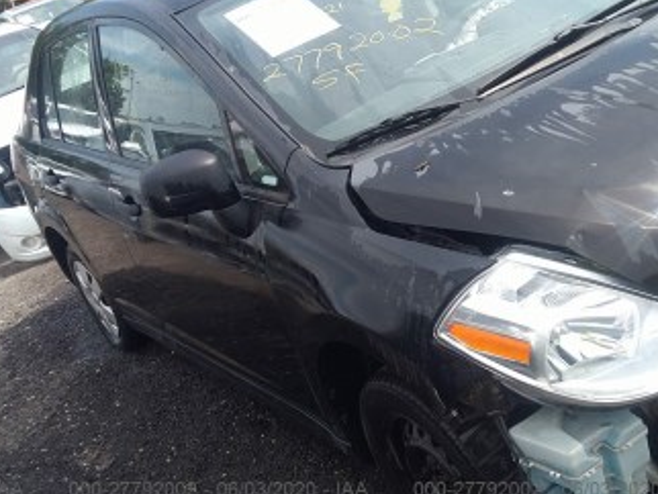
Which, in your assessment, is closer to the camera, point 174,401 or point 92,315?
point 174,401

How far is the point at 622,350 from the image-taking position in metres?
2.10

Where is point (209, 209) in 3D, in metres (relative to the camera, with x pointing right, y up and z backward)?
(-0.35, 0.11, -3.00)

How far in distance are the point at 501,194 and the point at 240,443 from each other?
2128 millimetres

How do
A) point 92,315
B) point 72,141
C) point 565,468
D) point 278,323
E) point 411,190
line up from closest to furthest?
1. point 565,468
2. point 411,190
3. point 278,323
4. point 72,141
5. point 92,315

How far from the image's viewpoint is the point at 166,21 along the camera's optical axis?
3343 mm

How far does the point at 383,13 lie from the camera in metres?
3.25

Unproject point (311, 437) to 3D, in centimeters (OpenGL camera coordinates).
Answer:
(-6, -70, -367)

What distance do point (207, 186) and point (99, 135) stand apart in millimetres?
1359

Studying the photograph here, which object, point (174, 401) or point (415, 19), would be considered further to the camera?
point (174, 401)

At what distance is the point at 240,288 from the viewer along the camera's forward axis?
322 centimetres

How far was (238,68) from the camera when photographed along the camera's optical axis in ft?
10.2

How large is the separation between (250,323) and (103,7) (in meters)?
1.43

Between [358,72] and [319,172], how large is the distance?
0.46 m

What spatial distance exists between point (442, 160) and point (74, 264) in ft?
11.1

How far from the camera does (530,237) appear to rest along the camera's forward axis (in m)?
2.27

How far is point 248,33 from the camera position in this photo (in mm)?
3210

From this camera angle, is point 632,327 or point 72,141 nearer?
point 632,327

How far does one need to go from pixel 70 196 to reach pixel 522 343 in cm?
290

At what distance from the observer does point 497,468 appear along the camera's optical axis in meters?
2.35

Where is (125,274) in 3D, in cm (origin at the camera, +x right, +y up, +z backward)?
(-86, -12, -432)

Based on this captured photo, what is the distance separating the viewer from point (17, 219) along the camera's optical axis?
287 inches

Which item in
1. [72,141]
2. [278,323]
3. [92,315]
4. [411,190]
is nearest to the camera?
[411,190]
